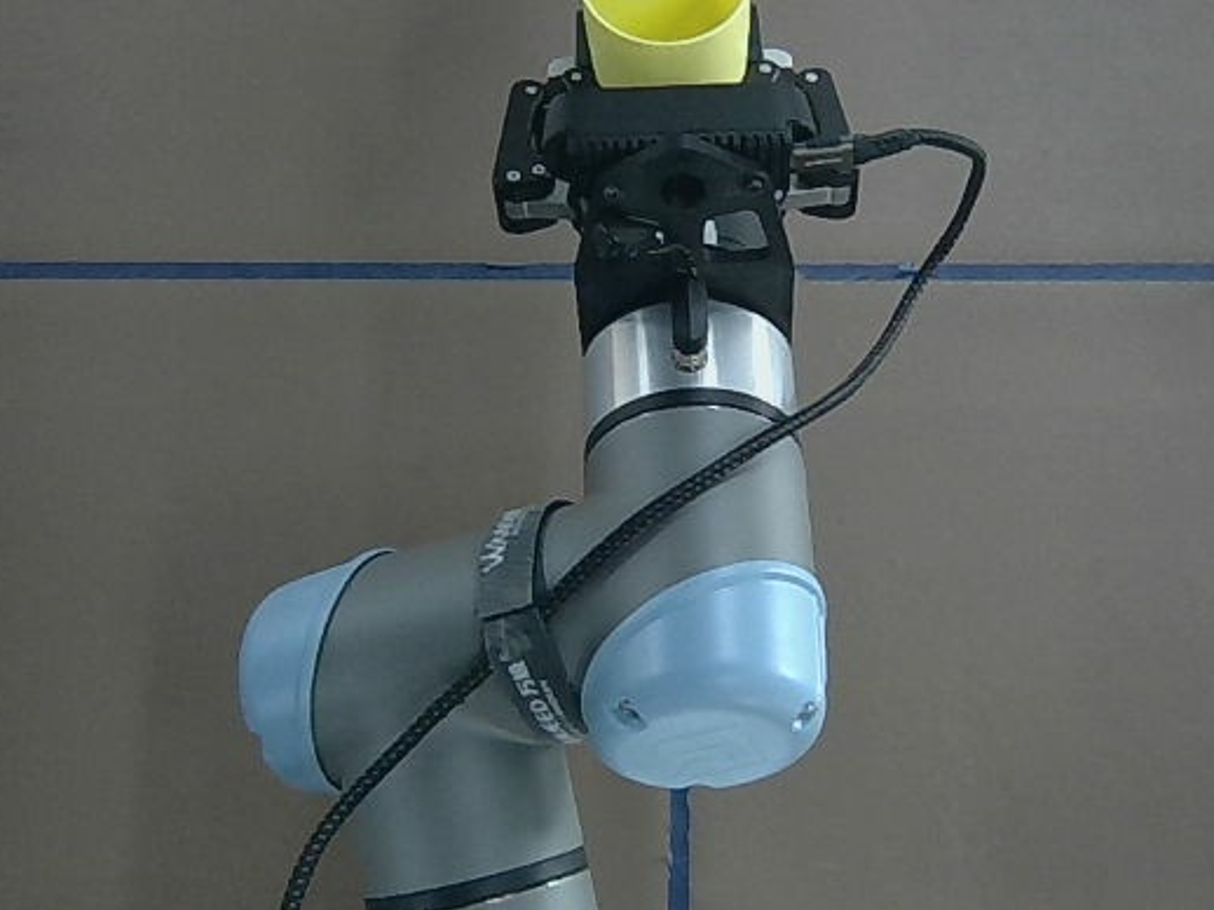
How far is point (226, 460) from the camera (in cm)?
85.7
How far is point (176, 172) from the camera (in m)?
0.918
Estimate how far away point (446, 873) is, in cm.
51.9
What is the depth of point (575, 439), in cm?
86.1
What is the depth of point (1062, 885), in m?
0.785
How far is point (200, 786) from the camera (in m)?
0.797
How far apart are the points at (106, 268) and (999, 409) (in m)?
0.490
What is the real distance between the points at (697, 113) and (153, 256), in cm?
47.9
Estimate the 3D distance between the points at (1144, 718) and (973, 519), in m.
0.131
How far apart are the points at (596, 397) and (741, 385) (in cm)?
5.4
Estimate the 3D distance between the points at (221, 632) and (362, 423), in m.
0.129
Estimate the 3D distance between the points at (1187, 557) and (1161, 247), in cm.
17.7
